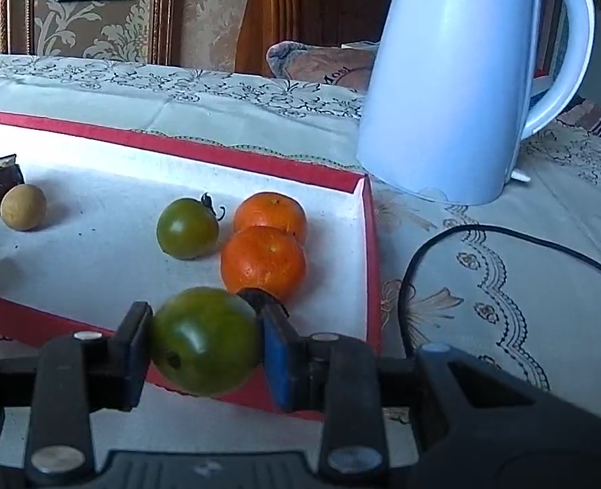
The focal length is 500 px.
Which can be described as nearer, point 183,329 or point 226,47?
point 183,329

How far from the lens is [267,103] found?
0.577m

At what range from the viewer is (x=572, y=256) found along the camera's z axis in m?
0.377

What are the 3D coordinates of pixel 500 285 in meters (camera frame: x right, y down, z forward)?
(0.137, 0.030, 0.325)

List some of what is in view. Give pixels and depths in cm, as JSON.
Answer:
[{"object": "red tray", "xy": [370, 275], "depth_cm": 26.9}, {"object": "pale blue kettle", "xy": [452, 66], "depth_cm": 38.5}, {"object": "green tomato", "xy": [205, 340], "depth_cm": 12.6}, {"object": "tablecloth", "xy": [527, 304], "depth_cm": 31.2}]

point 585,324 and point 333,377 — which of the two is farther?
point 585,324

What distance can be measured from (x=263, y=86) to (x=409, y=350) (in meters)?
0.469

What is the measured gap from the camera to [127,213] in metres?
0.319

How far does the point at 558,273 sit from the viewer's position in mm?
351

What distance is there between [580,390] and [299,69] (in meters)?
1.033

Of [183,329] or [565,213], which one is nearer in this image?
[183,329]

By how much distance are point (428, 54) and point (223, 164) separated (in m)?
0.193

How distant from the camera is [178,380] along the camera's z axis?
0.129m

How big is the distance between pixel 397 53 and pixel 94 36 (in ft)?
2.708

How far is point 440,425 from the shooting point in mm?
73

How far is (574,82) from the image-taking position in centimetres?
40.5

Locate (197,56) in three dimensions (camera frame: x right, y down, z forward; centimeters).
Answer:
(-26.1, -48.8, 123.8)

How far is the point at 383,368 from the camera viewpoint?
0.094 metres
